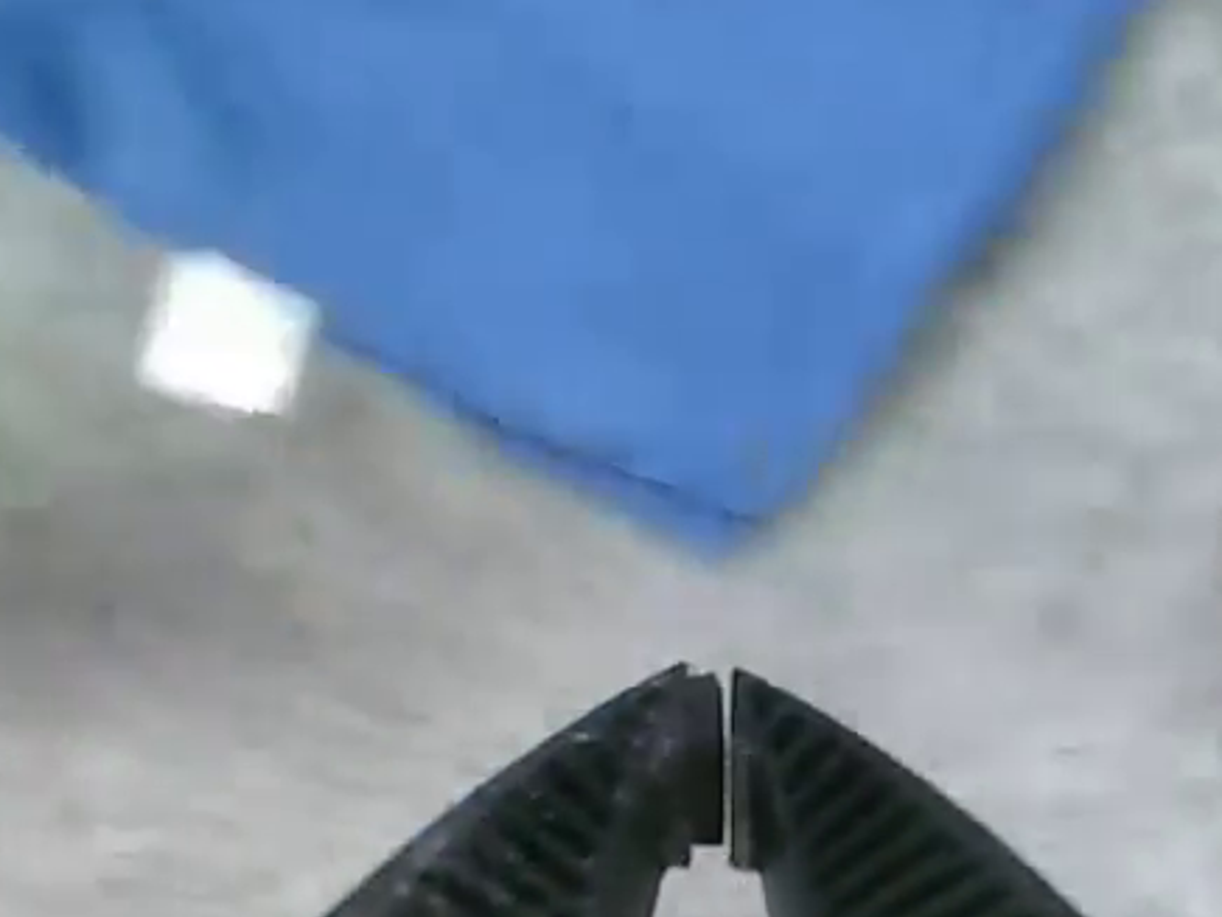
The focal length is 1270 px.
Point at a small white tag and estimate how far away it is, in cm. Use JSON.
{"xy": [231, 335], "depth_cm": 18.2}
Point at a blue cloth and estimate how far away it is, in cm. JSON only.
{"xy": [629, 161], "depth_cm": 16.9}
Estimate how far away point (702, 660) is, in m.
0.202
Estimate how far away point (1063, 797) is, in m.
0.210
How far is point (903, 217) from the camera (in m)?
0.170
